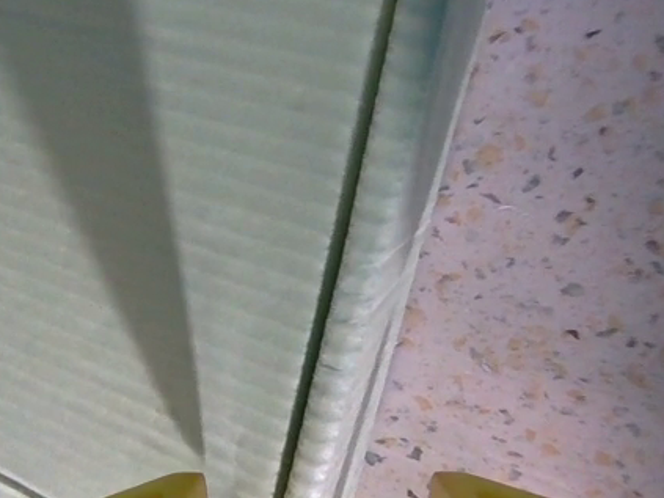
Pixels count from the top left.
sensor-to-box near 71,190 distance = 9.5cm
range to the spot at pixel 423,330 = 12.3cm
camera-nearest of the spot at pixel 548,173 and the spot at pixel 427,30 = the spot at pixel 427,30
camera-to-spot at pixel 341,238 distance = 8.2cm
